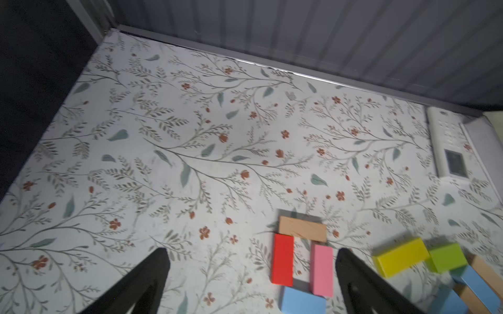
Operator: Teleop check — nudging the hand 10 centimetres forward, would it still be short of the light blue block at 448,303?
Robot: no
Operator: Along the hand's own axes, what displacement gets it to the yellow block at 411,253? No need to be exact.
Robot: right 25 centimetres; down 17 centimetres; forward 12 centimetres
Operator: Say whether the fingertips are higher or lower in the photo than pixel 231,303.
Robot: higher
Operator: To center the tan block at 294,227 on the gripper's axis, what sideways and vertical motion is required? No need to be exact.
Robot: right 7 centimetres; down 12 centimetres
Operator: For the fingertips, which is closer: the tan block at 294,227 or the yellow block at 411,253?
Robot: the tan block
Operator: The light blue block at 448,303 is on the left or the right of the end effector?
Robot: right
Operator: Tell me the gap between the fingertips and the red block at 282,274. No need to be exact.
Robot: 19 centimetres
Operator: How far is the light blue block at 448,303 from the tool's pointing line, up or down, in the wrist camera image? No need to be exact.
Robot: down 21 centimetres
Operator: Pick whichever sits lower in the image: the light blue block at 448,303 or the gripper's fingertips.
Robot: the light blue block at 448,303
